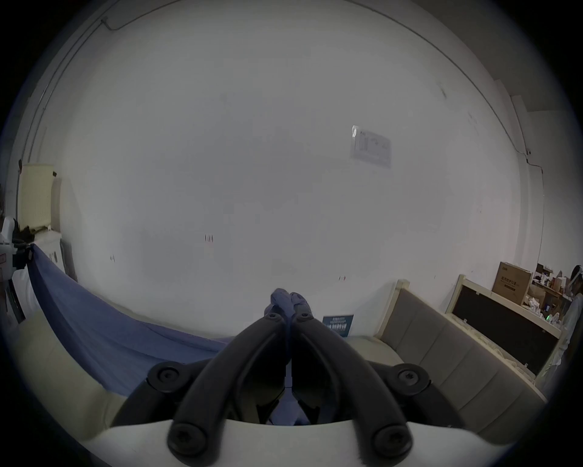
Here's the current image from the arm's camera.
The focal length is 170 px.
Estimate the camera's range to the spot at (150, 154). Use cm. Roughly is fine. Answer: 56 centimeters
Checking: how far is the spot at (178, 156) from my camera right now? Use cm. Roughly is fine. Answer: 59 centimeters
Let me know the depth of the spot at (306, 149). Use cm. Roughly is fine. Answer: 66 centimeters
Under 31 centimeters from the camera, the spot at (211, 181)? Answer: no
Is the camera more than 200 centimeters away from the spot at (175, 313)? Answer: no
